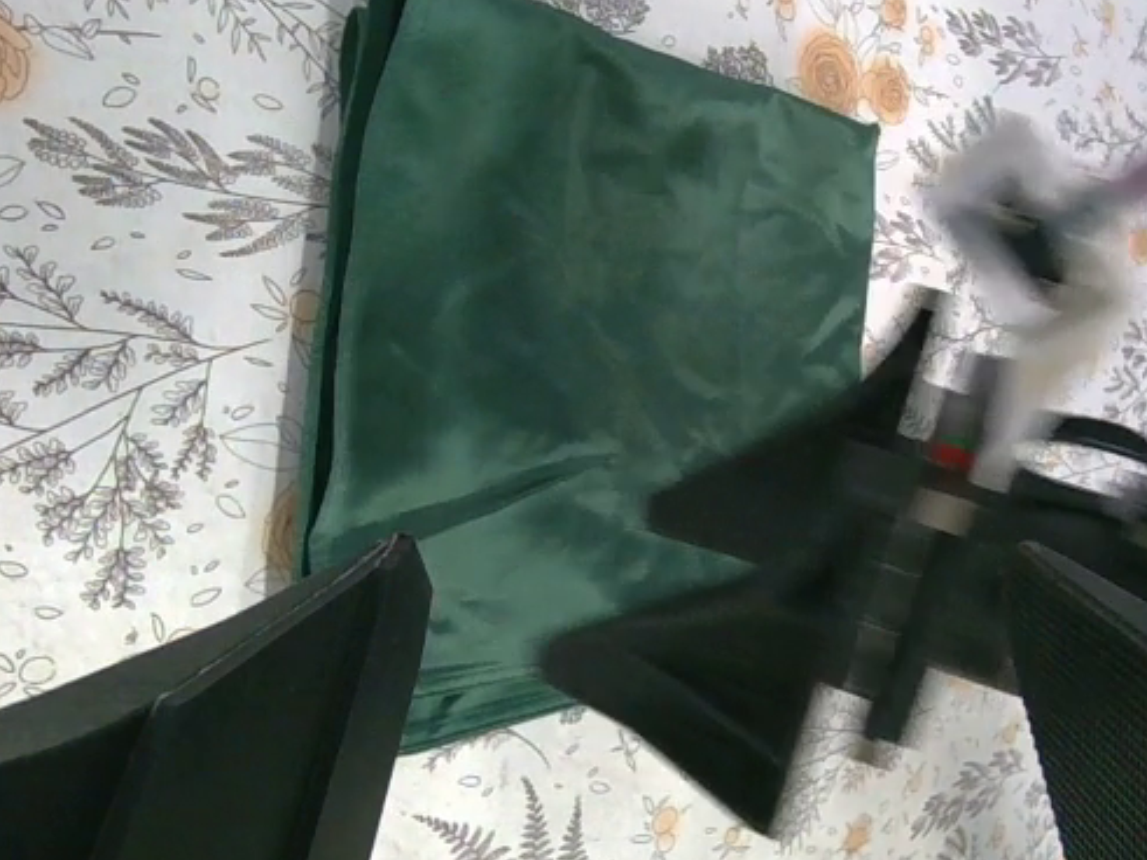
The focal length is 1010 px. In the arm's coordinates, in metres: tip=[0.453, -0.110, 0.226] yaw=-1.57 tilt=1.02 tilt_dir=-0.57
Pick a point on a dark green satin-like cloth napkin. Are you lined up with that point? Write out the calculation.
Dark green satin-like cloth napkin: pixel (603, 206)
Going straight down, the gripper lands at: (262, 450)
Gap right in the picture ≈ 0.122 m
Gap up in the picture ≈ 0.085 m
Picture right, in the arm's axes = (cos(yaw), sin(yaw)) = (cos(-1.57), sin(-1.57)) = (0.001, -1.000)
Picture up, in the arm's axes = (-sin(yaw), cos(yaw)) = (1.000, 0.001)
Move = gap right × picture right + gap up × picture up = 0.122 × (0.001, -1.000) + 0.085 × (1.000, 0.001) = (0.085, -0.122) m
Target = tip + move = (0.453, -0.110) + (0.085, -0.122) = (0.538, -0.232) m
Length of the move = √(0.085² + (-0.122)²) = 0.149 m
Lined up (within 0.02 m)? 0.149 ≥ 0.02, so no
